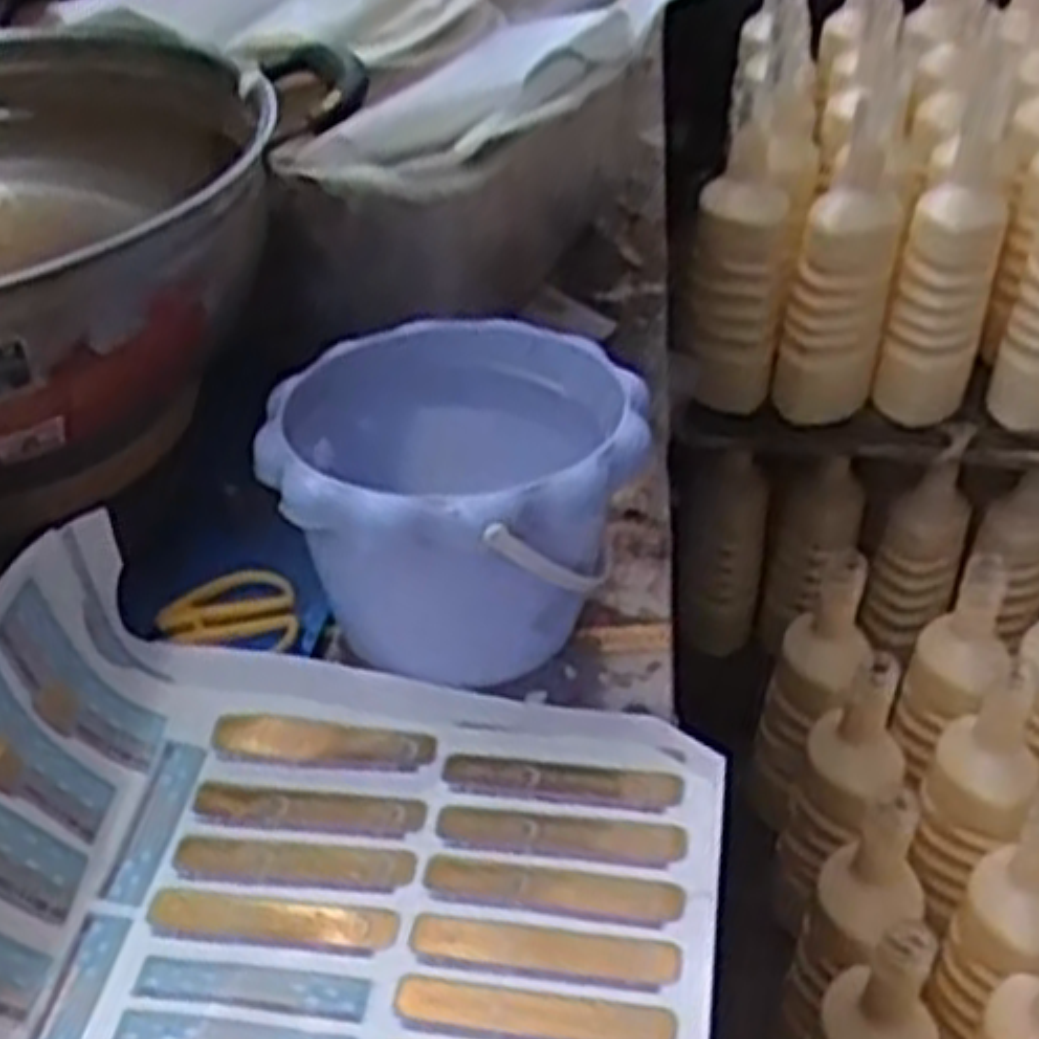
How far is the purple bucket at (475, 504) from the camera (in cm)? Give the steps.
Opposite edges: (251, 457), (650, 457)
Physical size ≈ 16.9 cm
Apparent size = 650 − 251 = 399 px
Focal length ≈ 1480 px
Distance from the camera = focal length × physical size / apparent size = 1480 × 16.9 / 399 = 62.7 cm
